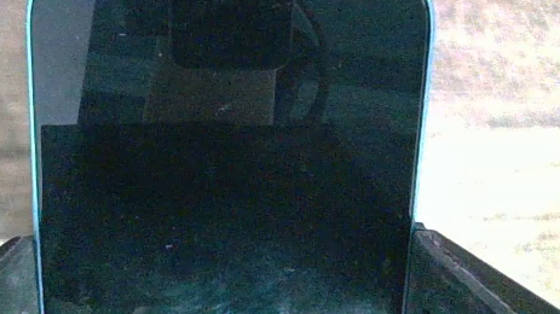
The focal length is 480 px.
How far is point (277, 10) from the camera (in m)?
0.08
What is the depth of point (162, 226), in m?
0.09
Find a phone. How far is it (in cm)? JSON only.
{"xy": [229, 99], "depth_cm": 8.3}
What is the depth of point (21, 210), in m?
0.10
